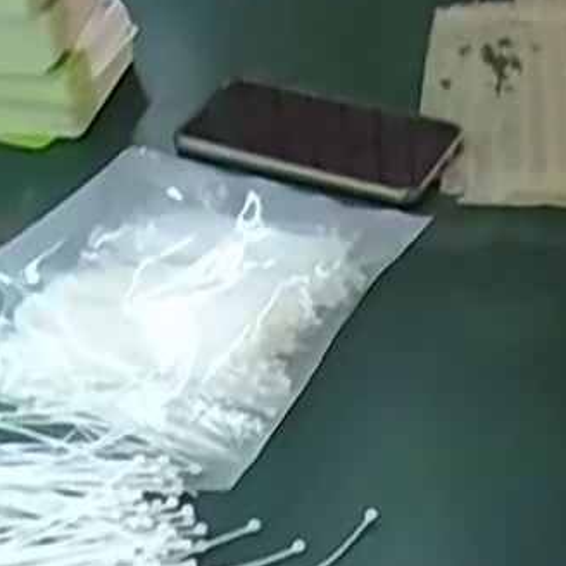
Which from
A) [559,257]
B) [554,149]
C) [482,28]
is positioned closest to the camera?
[559,257]

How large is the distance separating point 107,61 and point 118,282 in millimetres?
204

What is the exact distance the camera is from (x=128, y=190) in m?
0.623

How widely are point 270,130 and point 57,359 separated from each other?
0.233 meters

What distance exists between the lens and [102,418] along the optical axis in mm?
498

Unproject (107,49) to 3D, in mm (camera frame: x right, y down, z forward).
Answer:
(-105, -140, 701)

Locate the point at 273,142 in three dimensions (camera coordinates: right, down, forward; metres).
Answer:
(-0.005, -0.084, 0.688)

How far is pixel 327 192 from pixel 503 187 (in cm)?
9.7

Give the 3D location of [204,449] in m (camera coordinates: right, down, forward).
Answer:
(-0.034, 0.073, 0.479)

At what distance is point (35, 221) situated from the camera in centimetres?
62.9

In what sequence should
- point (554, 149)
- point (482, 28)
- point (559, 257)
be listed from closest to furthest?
point (559, 257)
point (554, 149)
point (482, 28)

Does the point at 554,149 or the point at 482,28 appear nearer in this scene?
the point at 554,149

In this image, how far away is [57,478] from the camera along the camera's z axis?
47.9 centimetres

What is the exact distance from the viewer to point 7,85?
0.668 m

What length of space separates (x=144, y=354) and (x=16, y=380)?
0.060m

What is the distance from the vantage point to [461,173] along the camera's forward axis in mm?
621

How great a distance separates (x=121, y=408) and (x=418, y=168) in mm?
261

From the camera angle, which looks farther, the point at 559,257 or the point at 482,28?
the point at 482,28

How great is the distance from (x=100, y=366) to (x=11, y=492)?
0.231ft

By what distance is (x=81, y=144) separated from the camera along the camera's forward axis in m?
0.691

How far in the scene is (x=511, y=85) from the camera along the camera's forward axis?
671mm

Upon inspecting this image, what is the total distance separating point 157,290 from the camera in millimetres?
539

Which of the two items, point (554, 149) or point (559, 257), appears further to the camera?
point (554, 149)
